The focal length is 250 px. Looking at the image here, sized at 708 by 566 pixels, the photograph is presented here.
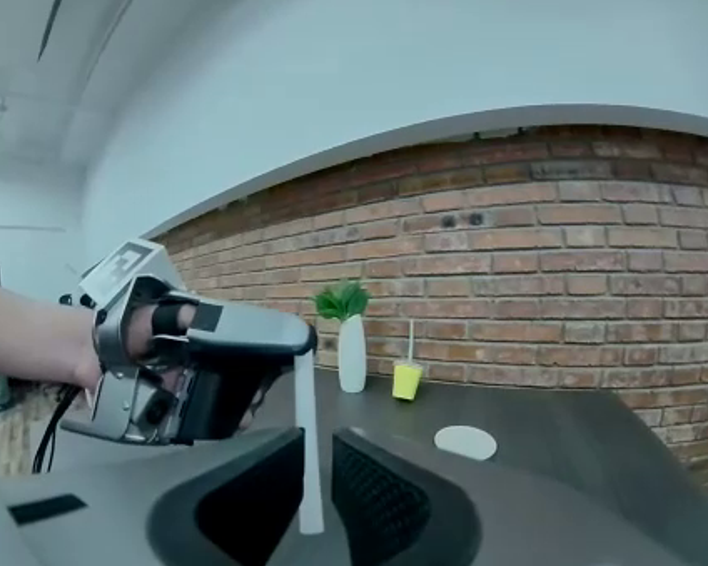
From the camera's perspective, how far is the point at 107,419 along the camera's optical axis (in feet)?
0.319

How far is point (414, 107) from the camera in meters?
0.579

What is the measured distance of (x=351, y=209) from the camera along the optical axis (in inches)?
31.70

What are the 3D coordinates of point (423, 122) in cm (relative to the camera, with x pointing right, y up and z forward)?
(17.8, 39.7, 57.5)

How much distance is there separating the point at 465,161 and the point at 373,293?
46.5 cm

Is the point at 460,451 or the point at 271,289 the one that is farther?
the point at 271,289

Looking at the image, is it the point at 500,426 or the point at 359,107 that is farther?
the point at 359,107

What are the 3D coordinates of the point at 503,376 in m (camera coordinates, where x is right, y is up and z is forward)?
(0.408, -0.242, 0.613)

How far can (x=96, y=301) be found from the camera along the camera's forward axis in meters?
0.124

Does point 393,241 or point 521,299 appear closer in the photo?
point 521,299

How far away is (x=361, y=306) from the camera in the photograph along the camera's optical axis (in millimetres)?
656

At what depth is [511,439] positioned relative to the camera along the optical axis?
0.377 m

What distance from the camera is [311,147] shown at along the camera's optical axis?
708 millimetres

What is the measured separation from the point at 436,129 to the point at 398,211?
247 mm

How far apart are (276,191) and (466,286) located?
0.759m

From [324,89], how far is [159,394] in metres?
0.882

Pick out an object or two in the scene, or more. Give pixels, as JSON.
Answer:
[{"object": "straw", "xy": [308, 424]}]

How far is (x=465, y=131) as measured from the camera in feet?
1.969
